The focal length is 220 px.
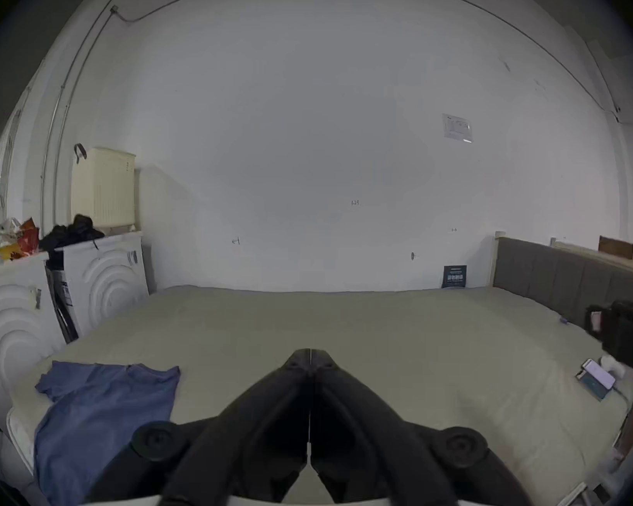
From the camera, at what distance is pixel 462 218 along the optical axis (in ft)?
3.67

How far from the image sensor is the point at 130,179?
97.7 centimetres

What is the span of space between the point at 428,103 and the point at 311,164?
0.82 meters

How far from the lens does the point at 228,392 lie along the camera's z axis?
402mm

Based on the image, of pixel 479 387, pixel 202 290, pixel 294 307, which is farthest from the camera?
pixel 202 290

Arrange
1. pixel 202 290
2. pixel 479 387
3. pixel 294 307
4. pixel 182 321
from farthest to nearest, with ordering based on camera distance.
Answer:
pixel 202 290 > pixel 294 307 > pixel 182 321 > pixel 479 387

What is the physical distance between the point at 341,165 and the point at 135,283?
1.31m

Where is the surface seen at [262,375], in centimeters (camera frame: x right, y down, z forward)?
(-13.1, 30.1, 47.4)

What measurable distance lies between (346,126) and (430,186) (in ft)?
1.84

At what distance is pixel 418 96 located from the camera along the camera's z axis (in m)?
0.99

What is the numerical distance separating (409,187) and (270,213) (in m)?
0.76

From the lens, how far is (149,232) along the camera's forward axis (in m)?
1.13

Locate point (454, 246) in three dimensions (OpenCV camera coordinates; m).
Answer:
(0.819, -0.042, 1.147)

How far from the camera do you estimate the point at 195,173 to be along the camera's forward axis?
3.539 feet

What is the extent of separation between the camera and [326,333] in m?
0.70

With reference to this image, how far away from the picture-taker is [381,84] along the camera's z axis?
98.5 centimetres

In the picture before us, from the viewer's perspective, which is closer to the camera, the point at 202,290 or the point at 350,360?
the point at 350,360

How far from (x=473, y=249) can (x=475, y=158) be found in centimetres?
57.5

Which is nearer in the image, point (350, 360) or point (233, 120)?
point (350, 360)

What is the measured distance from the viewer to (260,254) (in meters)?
1.15

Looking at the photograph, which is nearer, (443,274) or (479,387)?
(479,387)

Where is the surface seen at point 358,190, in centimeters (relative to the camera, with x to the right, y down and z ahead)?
(22.0, -32.4, 109.9)

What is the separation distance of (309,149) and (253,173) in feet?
1.04
